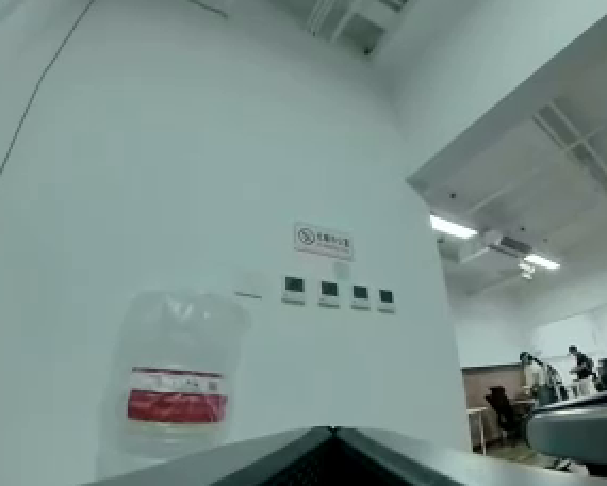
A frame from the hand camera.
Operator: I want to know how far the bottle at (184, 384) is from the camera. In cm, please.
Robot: 59.1 centimeters
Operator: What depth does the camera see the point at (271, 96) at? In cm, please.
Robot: 150.1 centimeters
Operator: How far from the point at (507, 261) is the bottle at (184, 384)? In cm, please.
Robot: 553.8 centimeters
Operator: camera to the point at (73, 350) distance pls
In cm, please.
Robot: 72.7 centimeters
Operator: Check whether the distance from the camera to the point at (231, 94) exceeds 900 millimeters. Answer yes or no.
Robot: Yes
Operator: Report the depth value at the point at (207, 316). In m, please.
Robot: 0.679 meters
